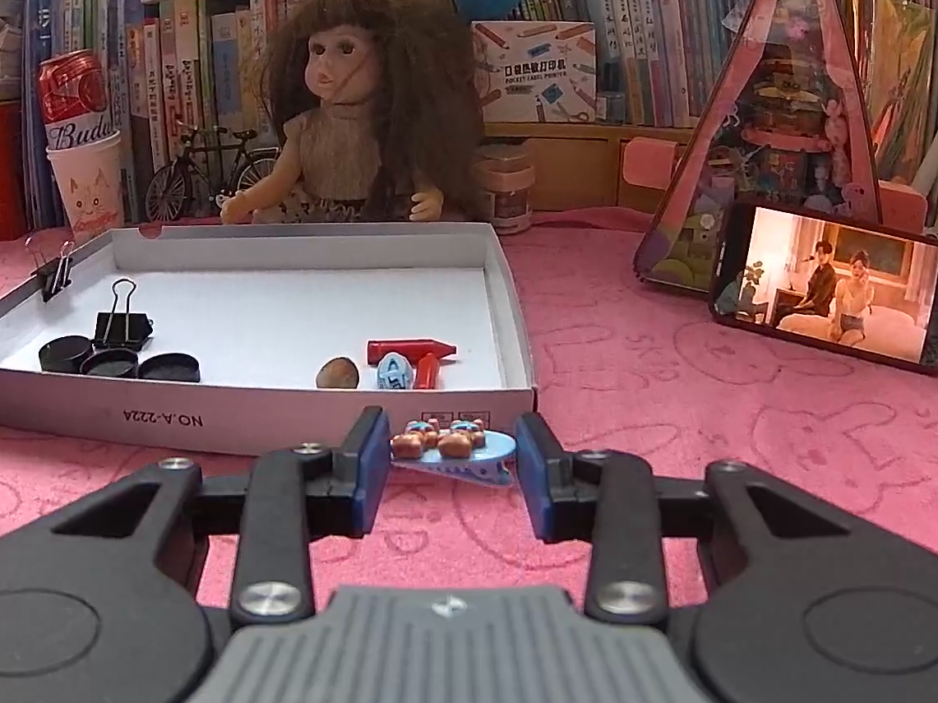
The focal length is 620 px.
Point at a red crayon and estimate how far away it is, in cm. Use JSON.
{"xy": [410, 347], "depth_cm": 31.5}
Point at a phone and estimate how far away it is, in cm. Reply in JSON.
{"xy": [821, 280], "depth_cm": 32.7}
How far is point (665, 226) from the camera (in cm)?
40.0
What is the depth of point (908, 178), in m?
0.517
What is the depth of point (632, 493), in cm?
8.0
